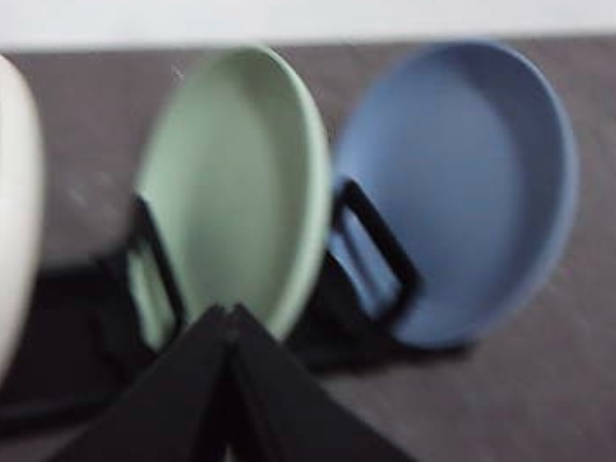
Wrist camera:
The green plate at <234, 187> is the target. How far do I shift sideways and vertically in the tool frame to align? Go 0.4 cm right and 10.3 cm down.
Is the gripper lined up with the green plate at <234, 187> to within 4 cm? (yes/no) no
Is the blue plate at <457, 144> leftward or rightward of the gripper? I'd say right.
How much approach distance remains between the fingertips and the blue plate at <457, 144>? Around 38.7 cm forward.
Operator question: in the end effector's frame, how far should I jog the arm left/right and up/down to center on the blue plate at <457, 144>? Go 15.2 cm right and 9.3 cm down.
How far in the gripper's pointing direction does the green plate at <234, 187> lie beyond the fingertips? Around 33.5 cm to go.
